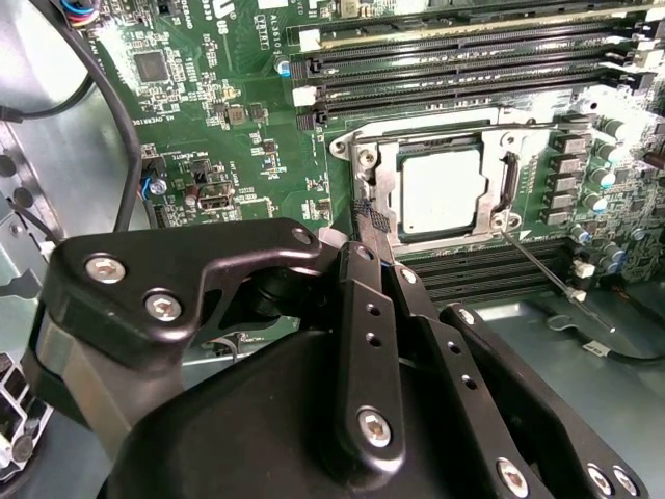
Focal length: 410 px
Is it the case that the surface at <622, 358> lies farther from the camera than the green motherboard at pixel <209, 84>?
yep

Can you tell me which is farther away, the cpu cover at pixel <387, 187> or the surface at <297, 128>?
the cpu cover at pixel <387, 187>

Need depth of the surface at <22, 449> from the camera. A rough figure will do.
179 mm

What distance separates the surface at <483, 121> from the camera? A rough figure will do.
195 mm

